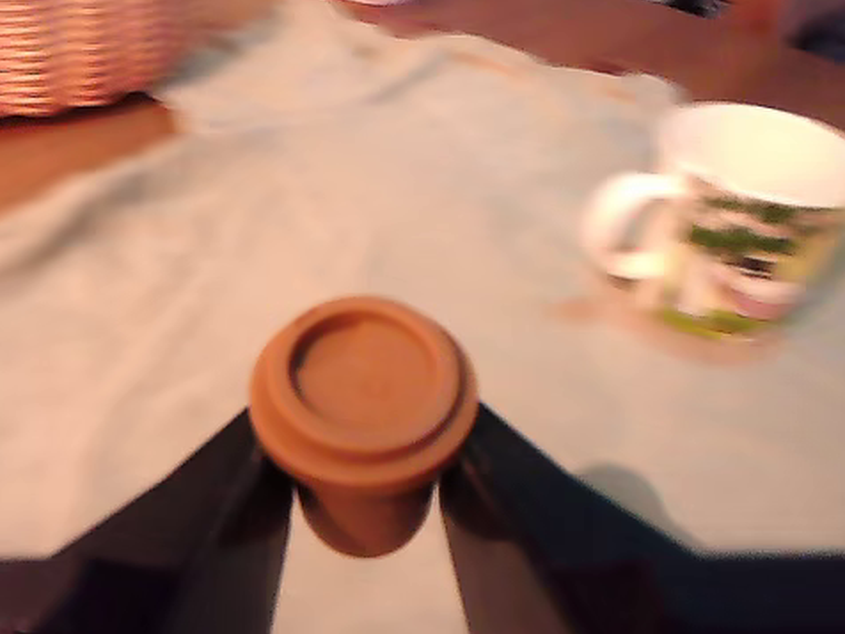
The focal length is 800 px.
If this photo were rotated a quarter turn clockwise, which part would the cup end up in, top or bottom?
Bottom
If a hand at the photo's centre reaches for the cup, does it go right or left?
Right
